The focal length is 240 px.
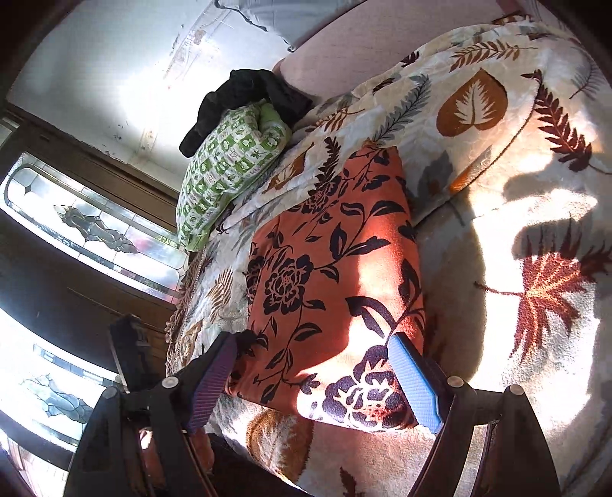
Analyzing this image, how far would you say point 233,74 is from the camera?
0.47 meters

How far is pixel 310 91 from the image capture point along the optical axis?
462 millimetres

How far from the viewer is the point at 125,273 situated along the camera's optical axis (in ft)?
2.82

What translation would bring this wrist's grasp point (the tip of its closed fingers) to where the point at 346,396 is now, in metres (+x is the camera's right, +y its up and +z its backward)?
(0.022, -0.047, -0.009)

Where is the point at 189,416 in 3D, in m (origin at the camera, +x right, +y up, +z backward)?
(-0.040, -0.048, -0.058)

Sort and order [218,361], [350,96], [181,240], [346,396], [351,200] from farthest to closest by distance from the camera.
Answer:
[181,240] > [350,96] > [351,200] > [346,396] > [218,361]

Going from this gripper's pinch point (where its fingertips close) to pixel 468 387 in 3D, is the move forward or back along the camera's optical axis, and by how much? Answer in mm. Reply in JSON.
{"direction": "back", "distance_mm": 65}

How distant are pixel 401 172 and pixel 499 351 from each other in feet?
0.61

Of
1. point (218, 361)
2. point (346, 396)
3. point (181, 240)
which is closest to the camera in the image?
point (218, 361)

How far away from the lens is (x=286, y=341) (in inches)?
8.44

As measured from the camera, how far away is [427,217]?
0.21m

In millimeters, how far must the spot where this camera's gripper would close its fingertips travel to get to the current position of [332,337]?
48

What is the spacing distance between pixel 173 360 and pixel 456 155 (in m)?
0.78

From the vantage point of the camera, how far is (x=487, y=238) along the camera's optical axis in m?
0.15

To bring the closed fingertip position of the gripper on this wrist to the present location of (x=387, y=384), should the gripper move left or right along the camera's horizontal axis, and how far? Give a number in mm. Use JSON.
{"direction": "right", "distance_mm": 45}

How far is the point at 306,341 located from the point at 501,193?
22.4 centimetres

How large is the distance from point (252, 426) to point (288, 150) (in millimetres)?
600

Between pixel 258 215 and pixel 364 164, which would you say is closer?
pixel 364 164

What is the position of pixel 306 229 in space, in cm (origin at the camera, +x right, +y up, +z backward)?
(-0.5, 4.5, -26.7)

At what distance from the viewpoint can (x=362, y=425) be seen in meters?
0.12

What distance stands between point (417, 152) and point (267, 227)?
9.22 inches

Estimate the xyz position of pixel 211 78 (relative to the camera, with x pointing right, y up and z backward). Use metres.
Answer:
(-0.389, 0.746, -0.633)

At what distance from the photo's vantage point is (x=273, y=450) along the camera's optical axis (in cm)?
22.5

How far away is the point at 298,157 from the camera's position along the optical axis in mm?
502

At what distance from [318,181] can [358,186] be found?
0.18m

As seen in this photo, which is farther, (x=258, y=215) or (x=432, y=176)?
(x=258, y=215)

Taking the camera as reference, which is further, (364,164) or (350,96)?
(350,96)
